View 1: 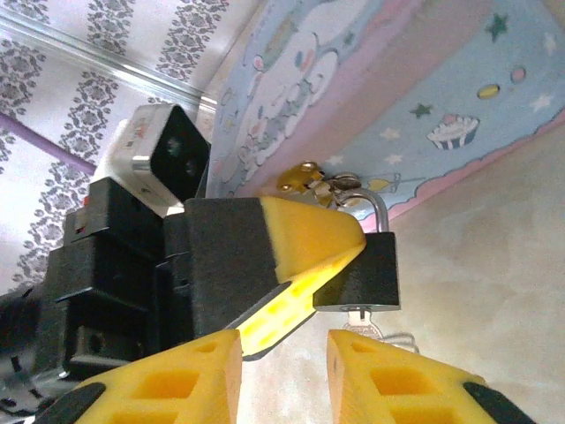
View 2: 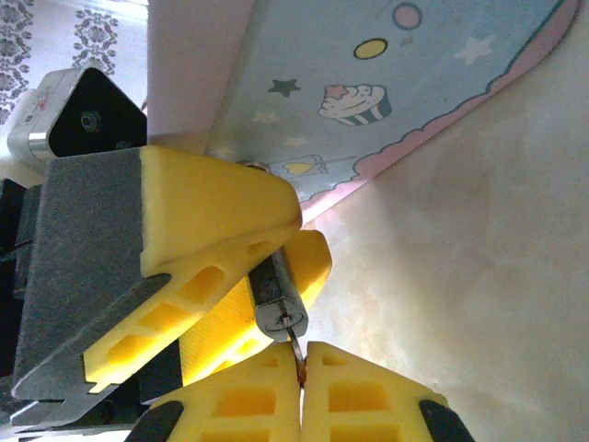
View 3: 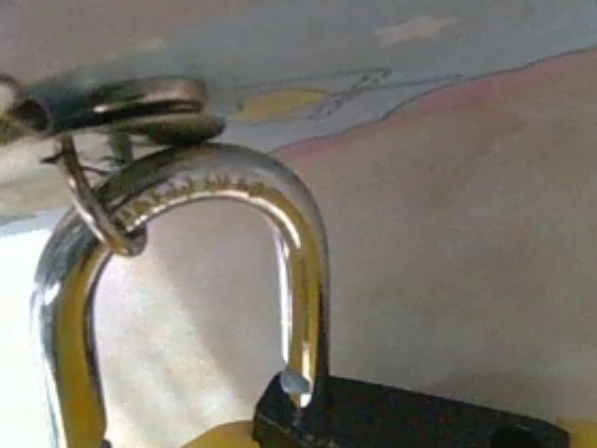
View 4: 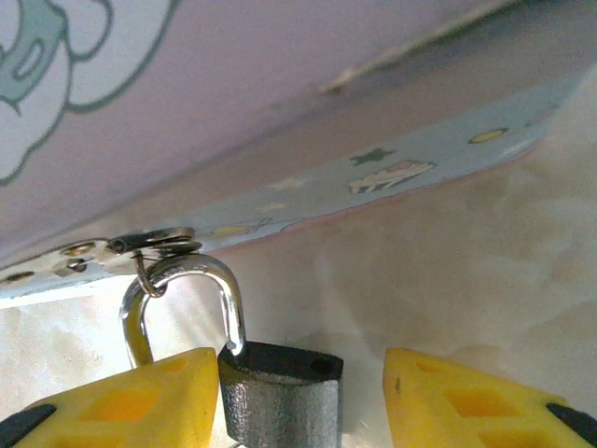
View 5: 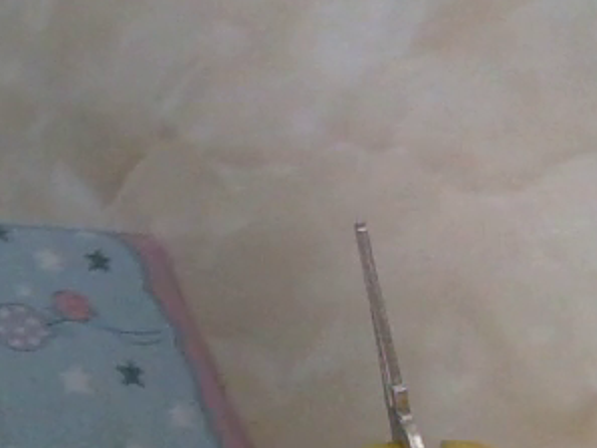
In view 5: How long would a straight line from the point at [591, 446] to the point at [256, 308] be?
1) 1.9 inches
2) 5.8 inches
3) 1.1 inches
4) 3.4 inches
4

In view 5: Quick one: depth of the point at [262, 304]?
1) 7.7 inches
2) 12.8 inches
1

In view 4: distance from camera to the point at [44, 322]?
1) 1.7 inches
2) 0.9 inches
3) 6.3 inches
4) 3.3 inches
3

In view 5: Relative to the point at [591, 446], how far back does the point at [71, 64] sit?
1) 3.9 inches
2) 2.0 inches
1

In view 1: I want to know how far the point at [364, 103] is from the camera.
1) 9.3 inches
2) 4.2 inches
2

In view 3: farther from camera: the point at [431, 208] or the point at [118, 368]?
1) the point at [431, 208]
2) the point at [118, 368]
2

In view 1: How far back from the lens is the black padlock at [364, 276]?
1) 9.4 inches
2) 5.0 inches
2

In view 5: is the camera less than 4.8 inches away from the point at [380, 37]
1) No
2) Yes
1

